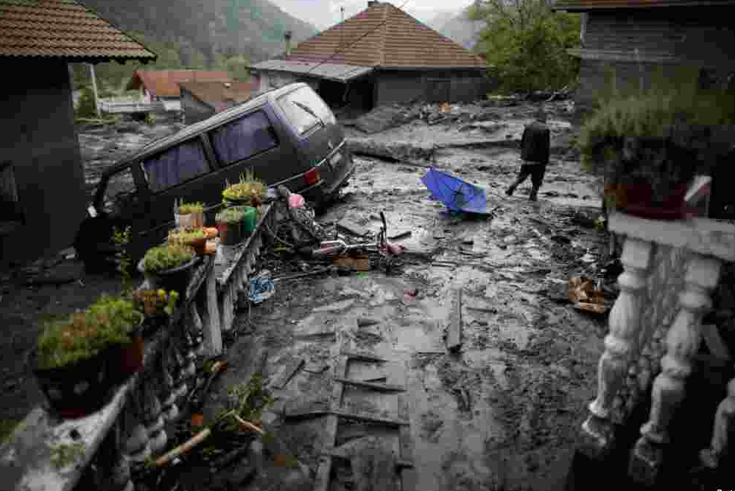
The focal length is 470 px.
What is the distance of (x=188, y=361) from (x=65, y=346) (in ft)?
4.88

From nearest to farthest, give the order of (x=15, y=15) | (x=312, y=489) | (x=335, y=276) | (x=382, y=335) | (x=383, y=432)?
(x=312, y=489)
(x=383, y=432)
(x=382, y=335)
(x=335, y=276)
(x=15, y=15)

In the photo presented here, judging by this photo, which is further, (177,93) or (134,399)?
(177,93)

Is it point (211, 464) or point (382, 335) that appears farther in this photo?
point (382, 335)

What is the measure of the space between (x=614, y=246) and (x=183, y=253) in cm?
532

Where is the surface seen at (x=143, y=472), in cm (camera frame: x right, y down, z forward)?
(-123, 125, 257)

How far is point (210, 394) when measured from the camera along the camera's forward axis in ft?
11.8

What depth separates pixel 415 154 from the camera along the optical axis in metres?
15.5

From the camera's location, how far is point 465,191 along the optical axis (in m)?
8.62

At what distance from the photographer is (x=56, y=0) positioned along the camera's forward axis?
10.0m

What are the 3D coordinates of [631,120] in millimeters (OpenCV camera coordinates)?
(1161, -549, 2052)

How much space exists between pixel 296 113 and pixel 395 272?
3385mm

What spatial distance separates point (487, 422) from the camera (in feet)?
10.9

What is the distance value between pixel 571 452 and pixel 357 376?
5.59 ft

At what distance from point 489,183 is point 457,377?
8.93 meters

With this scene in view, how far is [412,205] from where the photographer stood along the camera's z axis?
31.5ft

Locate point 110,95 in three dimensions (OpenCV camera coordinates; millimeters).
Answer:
(-36437, -21288, 66421)

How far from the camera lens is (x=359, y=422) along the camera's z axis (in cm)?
335

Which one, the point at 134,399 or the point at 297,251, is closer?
the point at 134,399

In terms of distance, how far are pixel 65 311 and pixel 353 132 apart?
14.2 metres

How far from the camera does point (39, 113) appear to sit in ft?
31.3

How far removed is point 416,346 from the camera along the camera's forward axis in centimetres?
442

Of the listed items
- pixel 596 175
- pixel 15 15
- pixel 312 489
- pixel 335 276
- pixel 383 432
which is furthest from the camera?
pixel 15 15
